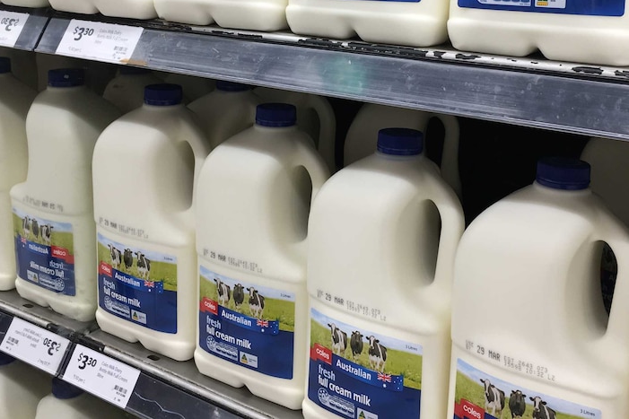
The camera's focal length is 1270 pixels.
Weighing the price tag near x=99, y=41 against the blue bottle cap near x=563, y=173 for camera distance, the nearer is the blue bottle cap.
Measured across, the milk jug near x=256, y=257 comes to 0.093 m.
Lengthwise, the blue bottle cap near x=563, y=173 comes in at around 0.040 m.
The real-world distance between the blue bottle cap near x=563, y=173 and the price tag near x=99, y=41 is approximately 0.433 m.
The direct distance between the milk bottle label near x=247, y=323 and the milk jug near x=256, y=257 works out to 0.064 m.
